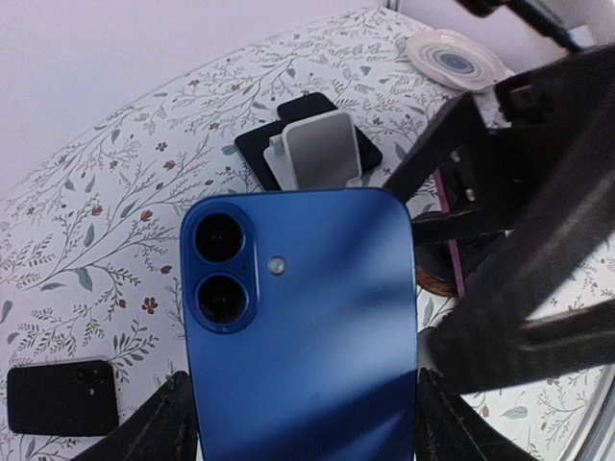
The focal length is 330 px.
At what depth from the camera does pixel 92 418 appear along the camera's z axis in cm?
21.3

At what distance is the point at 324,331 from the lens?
0.295 ft

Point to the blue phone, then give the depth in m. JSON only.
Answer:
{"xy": [303, 336], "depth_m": 0.090}

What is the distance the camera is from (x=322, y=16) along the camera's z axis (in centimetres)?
58.7

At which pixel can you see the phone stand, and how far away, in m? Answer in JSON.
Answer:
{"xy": [322, 148], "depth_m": 0.268}

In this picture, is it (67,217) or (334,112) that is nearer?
(334,112)

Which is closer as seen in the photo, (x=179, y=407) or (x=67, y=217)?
(x=179, y=407)

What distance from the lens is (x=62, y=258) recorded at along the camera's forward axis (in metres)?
0.305

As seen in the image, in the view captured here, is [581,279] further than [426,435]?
Yes

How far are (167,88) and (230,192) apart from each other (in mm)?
258

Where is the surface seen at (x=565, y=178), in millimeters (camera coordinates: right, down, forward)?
(41, -7, 40)

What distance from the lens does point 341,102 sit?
42.9 centimetres

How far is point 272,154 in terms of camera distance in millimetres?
352

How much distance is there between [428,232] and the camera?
137mm

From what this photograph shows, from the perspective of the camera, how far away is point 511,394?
228 mm

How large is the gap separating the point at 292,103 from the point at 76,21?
0.327 meters

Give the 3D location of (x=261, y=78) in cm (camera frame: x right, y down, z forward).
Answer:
(-6.6, -22.6, 46.6)

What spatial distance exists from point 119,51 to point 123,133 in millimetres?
125

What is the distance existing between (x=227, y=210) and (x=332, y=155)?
0.196 m
